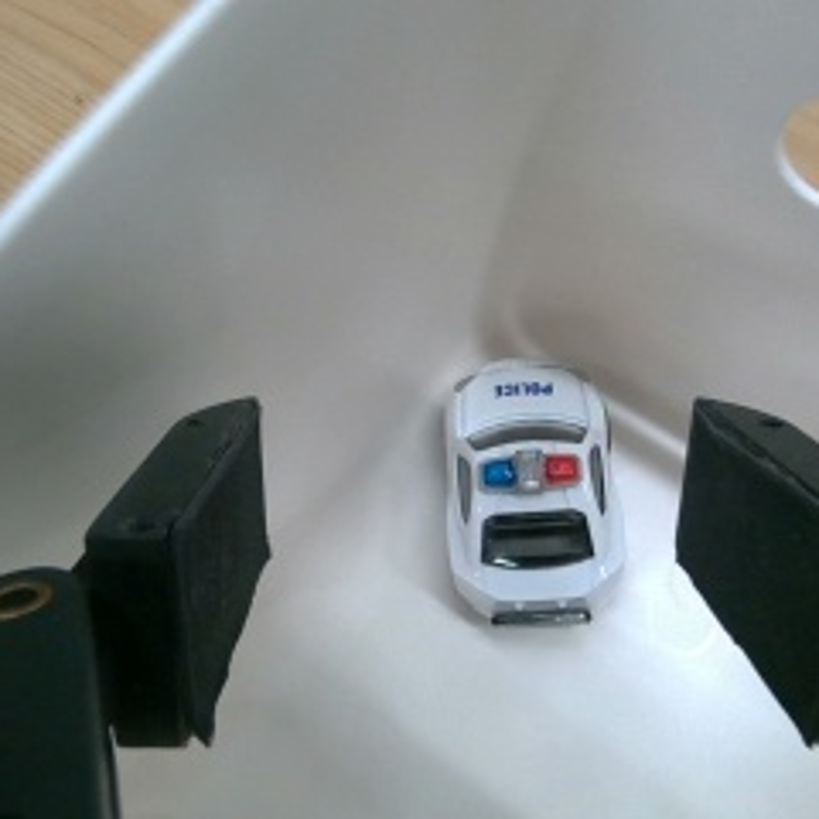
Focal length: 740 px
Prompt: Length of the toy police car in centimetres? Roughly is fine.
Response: 6 cm.

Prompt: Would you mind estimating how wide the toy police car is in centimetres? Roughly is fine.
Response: 4 cm.

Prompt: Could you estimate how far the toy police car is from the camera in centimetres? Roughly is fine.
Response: 16 cm.

